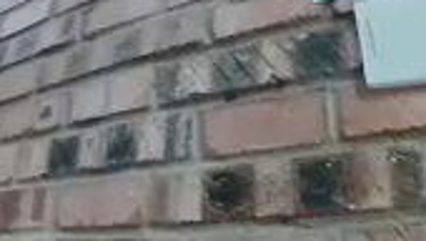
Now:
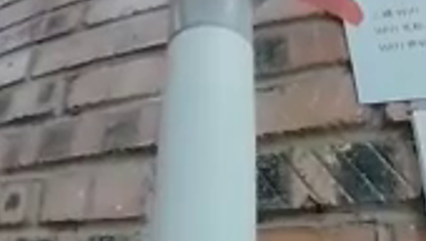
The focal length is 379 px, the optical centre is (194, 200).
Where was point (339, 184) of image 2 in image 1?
[296, 63]
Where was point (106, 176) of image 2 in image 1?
[118, 82]
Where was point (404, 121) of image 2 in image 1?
[349, 11]
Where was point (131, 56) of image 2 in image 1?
out of view
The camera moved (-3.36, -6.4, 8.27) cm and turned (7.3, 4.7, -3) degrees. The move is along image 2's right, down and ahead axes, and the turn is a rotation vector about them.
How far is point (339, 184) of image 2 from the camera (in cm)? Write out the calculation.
In image 1: (296, 63)
Lens distortion: too large to triangulate
Depth by eye ~ 25.6 cm
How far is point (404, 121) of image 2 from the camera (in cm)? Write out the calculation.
In image 1: (349, 11)
Lens distortion: too large to triangulate
Depth by eye ~ 25.5 cm
